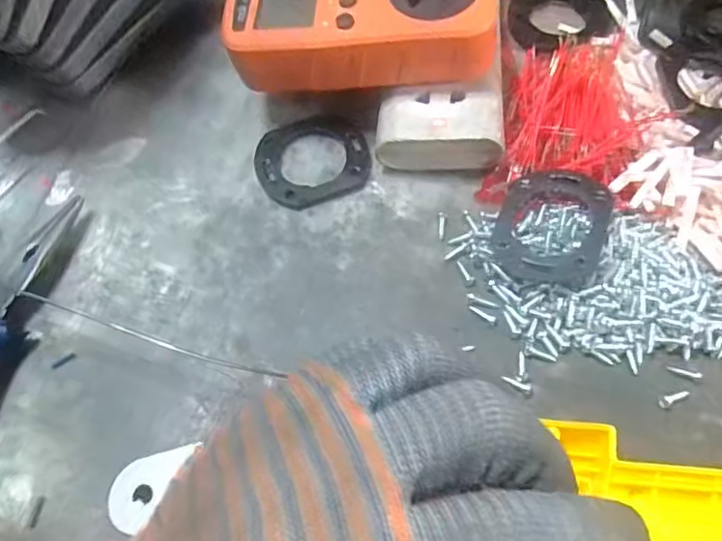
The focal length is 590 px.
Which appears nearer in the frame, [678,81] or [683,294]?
[683,294]

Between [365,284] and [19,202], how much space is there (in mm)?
183

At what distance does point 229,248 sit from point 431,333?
0.357 ft

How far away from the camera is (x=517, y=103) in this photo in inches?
12.08

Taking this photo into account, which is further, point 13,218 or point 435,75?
point 13,218

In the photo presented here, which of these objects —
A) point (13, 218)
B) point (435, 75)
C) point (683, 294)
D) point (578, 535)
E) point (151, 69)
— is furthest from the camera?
point (151, 69)

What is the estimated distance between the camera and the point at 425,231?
0.292 m

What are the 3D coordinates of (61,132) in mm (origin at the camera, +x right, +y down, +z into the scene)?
(-161, -74, 332)

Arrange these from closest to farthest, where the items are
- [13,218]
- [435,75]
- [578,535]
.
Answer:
[578,535], [435,75], [13,218]

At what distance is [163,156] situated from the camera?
32.4 centimetres

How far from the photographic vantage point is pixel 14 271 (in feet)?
0.924

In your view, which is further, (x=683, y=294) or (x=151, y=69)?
(x=151, y=69)

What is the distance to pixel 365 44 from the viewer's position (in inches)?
10.69

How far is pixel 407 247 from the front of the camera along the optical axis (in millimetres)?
289

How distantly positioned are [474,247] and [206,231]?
0.439 feet

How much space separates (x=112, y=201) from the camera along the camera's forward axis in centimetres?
31.2

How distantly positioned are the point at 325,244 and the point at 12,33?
0.593ft

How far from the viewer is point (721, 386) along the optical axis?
0.818ft

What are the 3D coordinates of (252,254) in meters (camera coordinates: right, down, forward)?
(-0.053, -0.008, 0.295)

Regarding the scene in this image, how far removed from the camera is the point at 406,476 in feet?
0.406

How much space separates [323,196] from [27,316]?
0.148 metres

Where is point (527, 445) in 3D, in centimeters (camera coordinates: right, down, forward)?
(3.9, 4.1, 13.4)

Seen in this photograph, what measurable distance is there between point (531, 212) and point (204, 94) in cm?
19.4
